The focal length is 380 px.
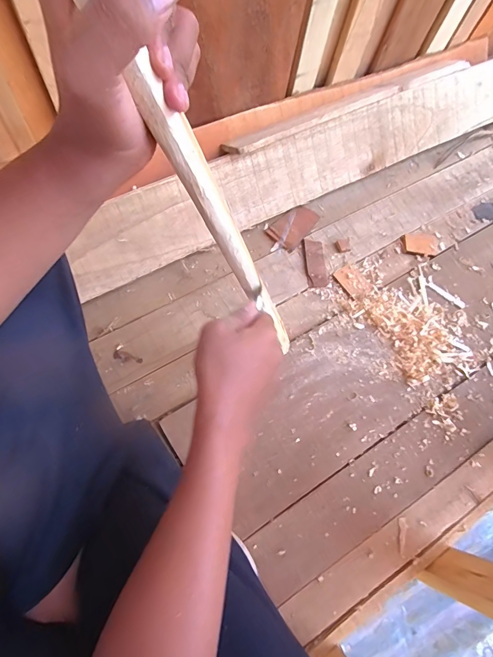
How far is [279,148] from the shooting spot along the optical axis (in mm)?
634

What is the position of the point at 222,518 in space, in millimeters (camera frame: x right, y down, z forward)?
(-19, 152, 300)

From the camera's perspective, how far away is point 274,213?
672 millimetres

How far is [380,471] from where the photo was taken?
55.5cm

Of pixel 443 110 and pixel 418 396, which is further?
pixel 443 110

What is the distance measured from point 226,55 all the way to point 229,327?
43.0cm

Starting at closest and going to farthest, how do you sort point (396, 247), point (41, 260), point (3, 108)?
point (41, 260) → point (3, 108) → point (396, 247)

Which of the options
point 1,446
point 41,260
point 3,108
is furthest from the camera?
point 3,108

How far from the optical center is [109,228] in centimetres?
55.3

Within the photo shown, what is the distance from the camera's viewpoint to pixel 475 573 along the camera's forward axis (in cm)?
46.0

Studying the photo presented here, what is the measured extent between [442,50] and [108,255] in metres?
0.81

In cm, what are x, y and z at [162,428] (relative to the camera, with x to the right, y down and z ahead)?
(-11.8, 14.0, 53.0)

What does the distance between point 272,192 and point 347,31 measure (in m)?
0.28

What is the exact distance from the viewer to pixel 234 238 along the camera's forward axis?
329mm

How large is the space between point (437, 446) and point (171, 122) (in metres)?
0.57

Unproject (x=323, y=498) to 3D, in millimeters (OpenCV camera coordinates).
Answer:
(110, 242, 537)

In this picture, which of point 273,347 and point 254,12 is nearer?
point 273,347

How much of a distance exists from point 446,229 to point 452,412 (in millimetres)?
357

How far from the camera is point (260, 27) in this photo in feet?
1.72

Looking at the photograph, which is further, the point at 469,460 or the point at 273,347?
the point at 469,460

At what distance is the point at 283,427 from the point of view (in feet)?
1.84

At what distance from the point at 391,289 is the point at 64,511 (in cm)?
57.9

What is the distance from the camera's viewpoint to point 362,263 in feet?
2.23
